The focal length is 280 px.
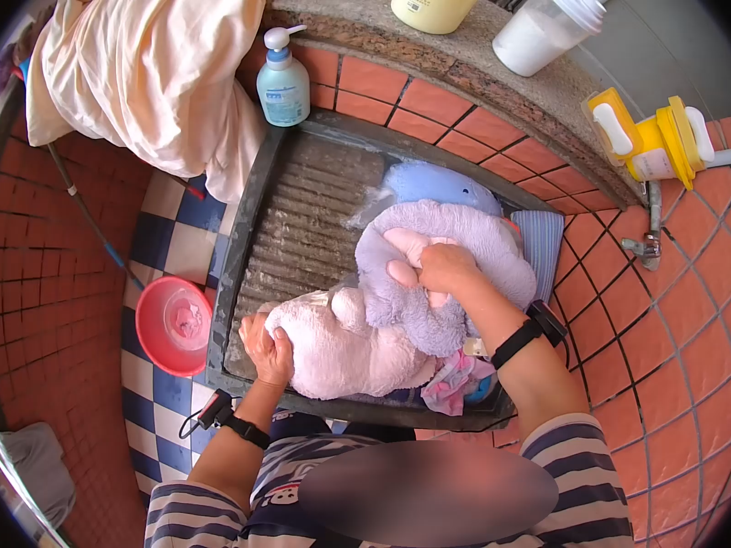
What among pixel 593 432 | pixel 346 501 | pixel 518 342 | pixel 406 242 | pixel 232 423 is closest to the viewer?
pixel 593 432

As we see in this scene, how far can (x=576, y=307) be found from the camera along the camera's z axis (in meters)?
0.487

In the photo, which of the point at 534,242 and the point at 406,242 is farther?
the point at 534,242

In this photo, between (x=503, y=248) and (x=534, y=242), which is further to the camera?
(x=534, y=242)

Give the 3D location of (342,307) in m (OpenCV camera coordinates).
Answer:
(-0.032, 0.047, 0.395)

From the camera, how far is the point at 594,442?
157 millimetres

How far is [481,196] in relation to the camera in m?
0.495

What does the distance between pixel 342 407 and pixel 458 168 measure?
20.50 inches

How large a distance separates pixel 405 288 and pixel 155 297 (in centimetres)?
107.0

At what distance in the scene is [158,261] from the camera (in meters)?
1.022

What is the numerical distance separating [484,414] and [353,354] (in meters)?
0.403

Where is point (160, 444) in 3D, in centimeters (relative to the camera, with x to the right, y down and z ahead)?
(-115.4, 96.3, 103.4)

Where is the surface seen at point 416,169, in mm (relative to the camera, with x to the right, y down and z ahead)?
(96, -195, 494)

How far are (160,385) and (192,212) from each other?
0.878m

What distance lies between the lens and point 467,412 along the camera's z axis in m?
0.561

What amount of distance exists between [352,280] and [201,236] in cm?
101.3

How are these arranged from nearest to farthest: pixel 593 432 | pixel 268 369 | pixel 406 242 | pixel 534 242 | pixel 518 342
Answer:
1. pixel 593 432
2. pixel 518 342
3. pixel 268 369
4. pixel 406 242
5. pixel 534 242

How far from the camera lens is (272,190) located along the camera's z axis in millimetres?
479

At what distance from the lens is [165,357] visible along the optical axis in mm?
1008

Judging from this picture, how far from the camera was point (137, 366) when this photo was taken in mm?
1008

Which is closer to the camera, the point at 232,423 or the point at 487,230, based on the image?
the point at 232,423

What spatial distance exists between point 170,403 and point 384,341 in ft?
4.441

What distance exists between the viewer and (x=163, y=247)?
1.040 meters
